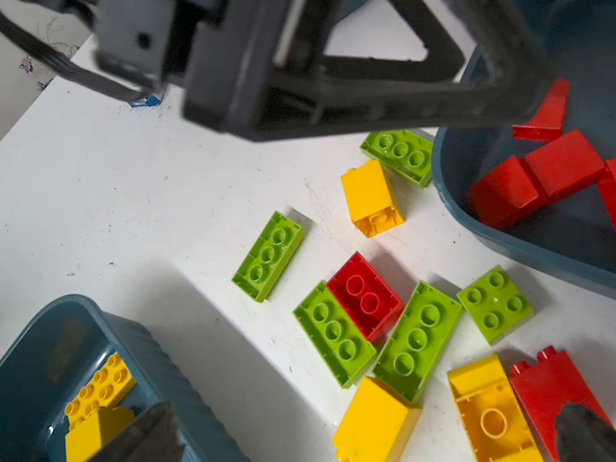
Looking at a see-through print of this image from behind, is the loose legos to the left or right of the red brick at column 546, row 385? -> right
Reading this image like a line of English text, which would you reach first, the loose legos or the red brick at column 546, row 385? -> the loose legos
